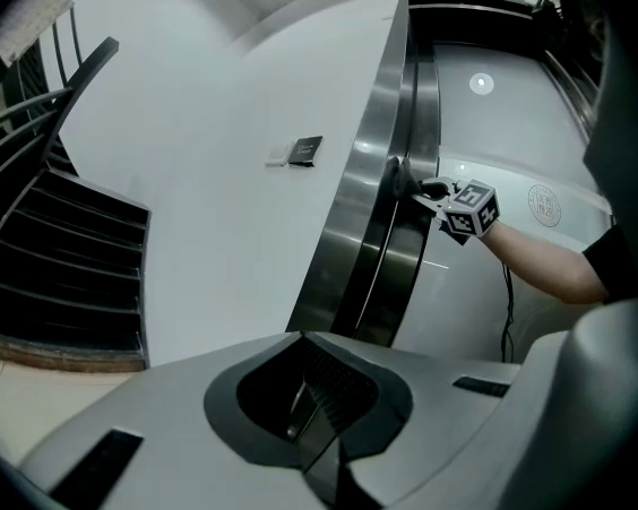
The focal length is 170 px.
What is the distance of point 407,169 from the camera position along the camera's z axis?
1.122ft

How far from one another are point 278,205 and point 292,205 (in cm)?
4.5

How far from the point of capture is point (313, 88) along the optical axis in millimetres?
477

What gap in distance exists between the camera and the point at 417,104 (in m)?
0.452

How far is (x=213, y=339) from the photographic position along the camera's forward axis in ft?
1.441

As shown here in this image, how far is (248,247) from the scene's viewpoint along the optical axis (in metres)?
0.441

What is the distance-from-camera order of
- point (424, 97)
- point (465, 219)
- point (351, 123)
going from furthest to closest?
point (424, 97) > point (351, 123) > point (465, 219)

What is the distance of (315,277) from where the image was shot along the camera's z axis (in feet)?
0.952

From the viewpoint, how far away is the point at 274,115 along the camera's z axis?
0.540 meters

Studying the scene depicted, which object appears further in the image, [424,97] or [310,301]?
[424,97]

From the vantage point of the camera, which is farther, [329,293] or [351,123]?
[351,123]

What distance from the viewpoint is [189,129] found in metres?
1.158

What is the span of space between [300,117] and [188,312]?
0.814 m

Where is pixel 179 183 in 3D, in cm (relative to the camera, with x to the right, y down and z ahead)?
(-95.1, -47.1, 89.4)

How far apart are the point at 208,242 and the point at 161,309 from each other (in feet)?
1.848

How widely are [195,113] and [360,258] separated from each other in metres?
2.214

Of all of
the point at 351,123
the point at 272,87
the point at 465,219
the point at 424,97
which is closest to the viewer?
the point at 465,219

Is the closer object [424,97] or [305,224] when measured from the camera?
[305,224]

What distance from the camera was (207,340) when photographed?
17.78 inches

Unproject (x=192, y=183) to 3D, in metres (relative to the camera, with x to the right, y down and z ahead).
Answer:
(-0.698, -0.386, 0.758)

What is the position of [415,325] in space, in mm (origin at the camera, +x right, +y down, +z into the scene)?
(245, 181, 395)

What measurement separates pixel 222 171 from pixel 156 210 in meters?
1.065

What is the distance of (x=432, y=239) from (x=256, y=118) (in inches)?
33.24
